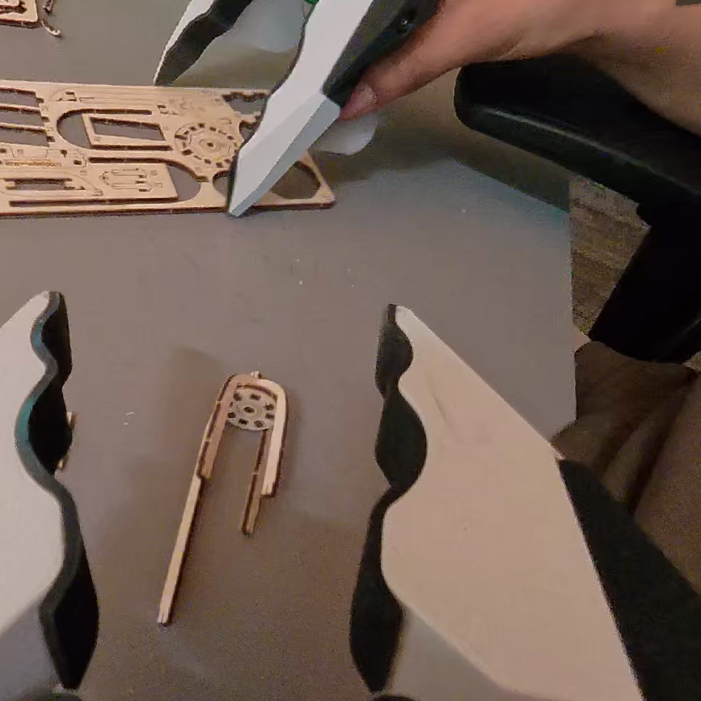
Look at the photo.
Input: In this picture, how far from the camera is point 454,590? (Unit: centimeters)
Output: 7.5 centimeters
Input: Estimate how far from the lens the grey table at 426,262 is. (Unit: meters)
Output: 0.323 meters
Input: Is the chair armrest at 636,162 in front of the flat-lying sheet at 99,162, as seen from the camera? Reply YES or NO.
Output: NO
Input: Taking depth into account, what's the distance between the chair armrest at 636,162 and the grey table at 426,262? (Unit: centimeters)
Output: 10.6 centimeters
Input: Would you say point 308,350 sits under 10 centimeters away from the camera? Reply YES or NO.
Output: NO
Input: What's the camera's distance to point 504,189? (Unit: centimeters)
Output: 39.1 centimeters
